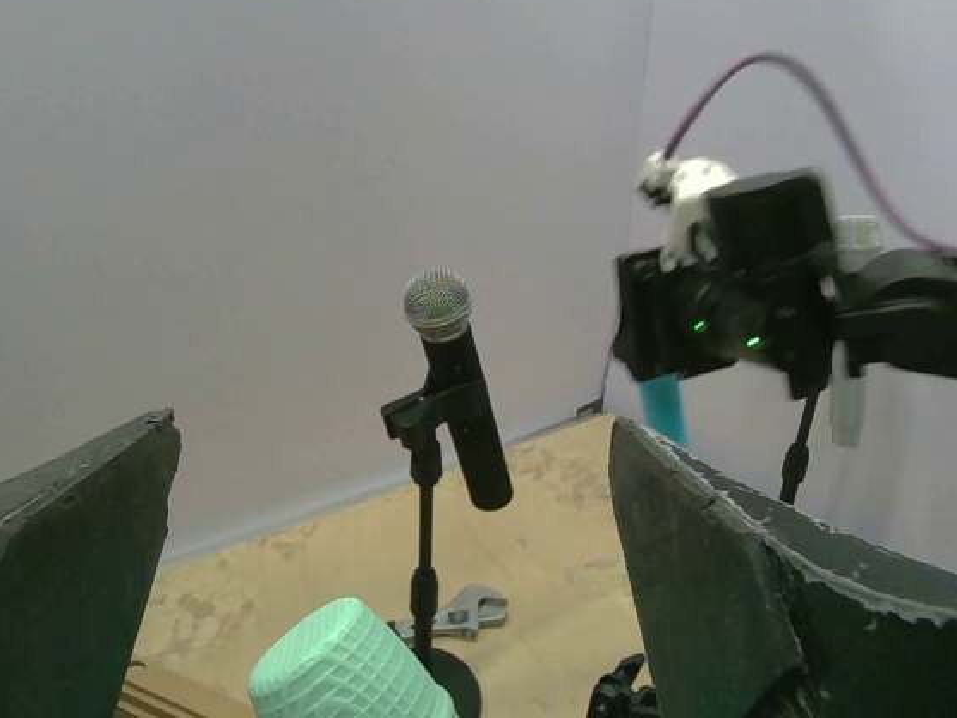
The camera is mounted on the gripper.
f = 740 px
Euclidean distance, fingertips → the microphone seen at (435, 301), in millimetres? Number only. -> 388
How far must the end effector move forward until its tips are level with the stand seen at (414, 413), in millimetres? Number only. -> 234
